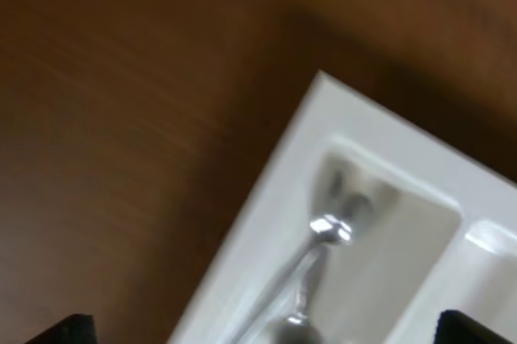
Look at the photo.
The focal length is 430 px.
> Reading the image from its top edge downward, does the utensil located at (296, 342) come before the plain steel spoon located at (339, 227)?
No.
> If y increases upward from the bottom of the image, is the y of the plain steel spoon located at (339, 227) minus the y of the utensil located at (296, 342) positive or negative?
Positive.
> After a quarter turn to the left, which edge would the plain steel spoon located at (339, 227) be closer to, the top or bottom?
Top.
